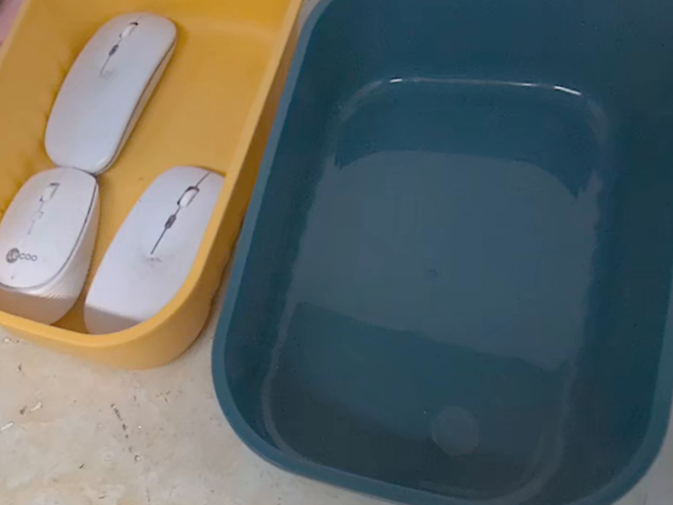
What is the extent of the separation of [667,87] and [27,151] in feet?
1.022

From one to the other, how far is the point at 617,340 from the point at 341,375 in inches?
4.33

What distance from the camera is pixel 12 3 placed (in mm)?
436

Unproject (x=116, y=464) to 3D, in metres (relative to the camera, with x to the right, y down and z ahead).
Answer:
(-0.111, 0.101, 0.297)

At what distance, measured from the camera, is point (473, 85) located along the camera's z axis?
1.270ft

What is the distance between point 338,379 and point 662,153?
0.154m

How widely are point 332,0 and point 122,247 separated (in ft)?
0.483

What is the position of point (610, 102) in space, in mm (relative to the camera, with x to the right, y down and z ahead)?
(120, -60, 370)

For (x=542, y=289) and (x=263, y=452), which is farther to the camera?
(x=542, y=289)

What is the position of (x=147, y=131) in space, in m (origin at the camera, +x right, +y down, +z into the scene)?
(-0.116, -0.069, 0.387)

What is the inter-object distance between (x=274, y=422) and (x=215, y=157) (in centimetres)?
15.4

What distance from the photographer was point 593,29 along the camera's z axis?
358mm

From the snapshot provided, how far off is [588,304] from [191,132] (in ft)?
0.731

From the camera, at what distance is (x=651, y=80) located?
345 millimetres

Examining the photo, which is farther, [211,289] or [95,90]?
[95,90]

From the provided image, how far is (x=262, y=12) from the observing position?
1.341 feet

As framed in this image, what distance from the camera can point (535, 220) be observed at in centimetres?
35.4

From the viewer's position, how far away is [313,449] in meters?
0.298

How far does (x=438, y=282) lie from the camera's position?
1.114ft

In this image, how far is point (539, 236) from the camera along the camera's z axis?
1.148ft

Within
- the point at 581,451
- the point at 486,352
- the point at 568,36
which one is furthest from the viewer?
the point at 568,36

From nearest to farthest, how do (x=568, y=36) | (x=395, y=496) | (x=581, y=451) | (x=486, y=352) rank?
1. (x=395, y=496)
2. (x=581, y=451)
3. (x=486, y=352)
4. (x=568, y=36)
